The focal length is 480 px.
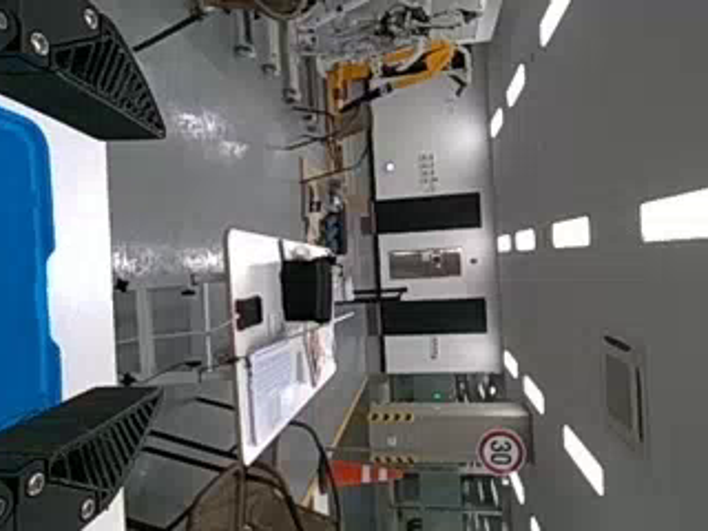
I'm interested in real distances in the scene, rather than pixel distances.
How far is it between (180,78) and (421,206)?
781.6cm

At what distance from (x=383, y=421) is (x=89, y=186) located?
7.892 metres

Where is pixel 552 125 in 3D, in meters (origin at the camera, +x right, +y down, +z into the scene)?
(2.316, -1.653, 5.683)

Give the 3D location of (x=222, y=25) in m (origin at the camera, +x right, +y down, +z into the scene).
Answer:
(-0.829, -1.512, 2.955)

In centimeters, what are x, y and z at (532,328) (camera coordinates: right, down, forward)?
(263.5, 93.7, 720.9)

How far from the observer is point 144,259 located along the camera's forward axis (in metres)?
2.035

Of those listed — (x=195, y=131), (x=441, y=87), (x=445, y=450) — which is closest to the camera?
(x=195, y=131)

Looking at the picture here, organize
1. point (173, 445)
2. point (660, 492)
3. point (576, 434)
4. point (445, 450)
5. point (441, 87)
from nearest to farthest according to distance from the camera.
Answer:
point (173, 445) → point (660, 492) → point (576, 434) → point (445, 450) → point (441, 87)

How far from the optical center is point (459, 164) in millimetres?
9694

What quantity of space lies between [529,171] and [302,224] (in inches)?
151.90

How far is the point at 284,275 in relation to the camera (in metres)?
1.569

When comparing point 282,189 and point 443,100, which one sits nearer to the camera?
point 282,189

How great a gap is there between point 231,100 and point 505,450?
3.995 metres

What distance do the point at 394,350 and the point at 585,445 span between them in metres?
5.345

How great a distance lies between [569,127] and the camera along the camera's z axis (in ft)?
16.527

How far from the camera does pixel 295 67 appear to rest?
4282 mm

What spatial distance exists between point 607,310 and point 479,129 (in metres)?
6.107

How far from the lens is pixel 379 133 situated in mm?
9845

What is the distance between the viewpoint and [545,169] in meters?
6.076

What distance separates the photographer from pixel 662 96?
314.3 cm

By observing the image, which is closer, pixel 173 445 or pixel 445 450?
pixel 173 445

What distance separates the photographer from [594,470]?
4.788 metres

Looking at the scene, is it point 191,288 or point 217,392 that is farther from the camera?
point 217,392
